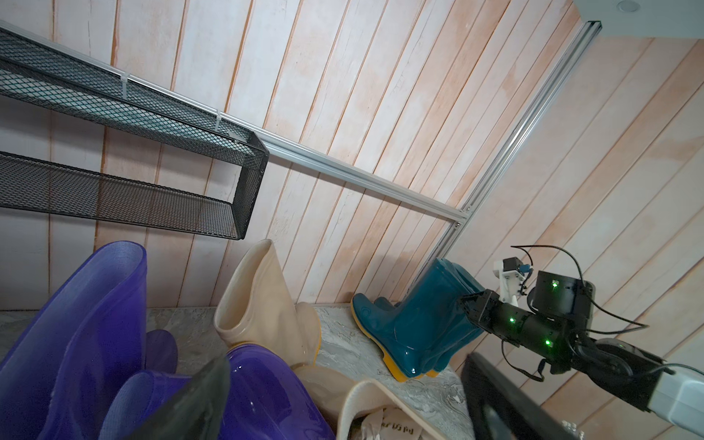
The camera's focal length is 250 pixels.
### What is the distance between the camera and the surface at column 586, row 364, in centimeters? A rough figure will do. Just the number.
34

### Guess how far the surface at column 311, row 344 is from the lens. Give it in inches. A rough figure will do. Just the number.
19

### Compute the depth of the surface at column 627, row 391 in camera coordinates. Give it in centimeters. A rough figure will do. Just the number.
30

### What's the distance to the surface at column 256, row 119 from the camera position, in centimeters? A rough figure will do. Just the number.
43

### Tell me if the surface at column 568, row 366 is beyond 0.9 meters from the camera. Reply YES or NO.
NO

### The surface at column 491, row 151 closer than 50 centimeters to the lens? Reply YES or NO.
NO

